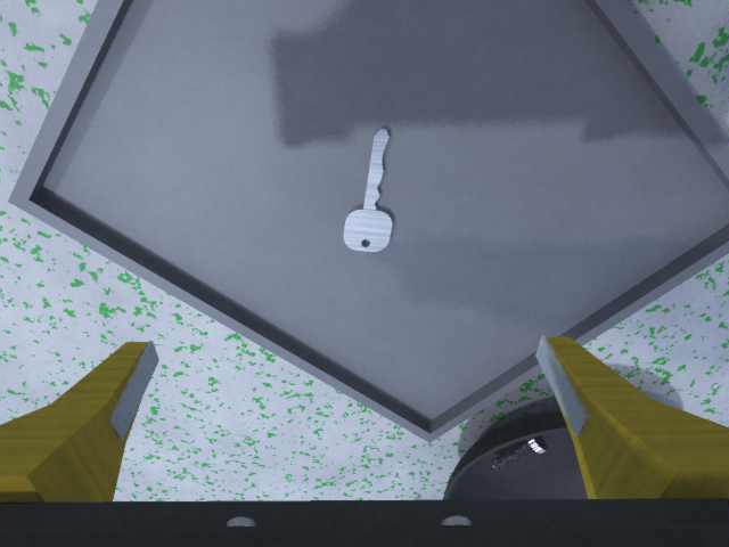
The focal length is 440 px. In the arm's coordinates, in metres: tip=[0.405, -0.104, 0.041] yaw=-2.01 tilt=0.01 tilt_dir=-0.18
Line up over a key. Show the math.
Key: at (368, 214)
Going straight down, the gripper lands at: (343, 206)
Error right in the image ≈ 0.010 m
Error up in the image ≈ -0.002 m
Image right, in the arm's axes = (cos(yaw), sin(yaw)) = (cos(-2.01), sin(-2.01)) = (-0.425, -0.905)
Image up, in the arm's axes = (-sin(yaw), cos(yaw)) = (0.905, -0.425)
Move = error right × image right + error up × image up = 0.010 × (-0.425, -0.905) + (-0.002) × (0.905, -0.425) = (-0.006, -0.008) m
Goal = tip + move = (0.405, -0.104) + (-0.006, -0.008) = (0.399, -0.112) m
Distance to move = √((-0.006)² + (-0.008)²) = 0.010 m
Lined up before the move (within 0.02 m)? 0.010 < 0.02, so yes
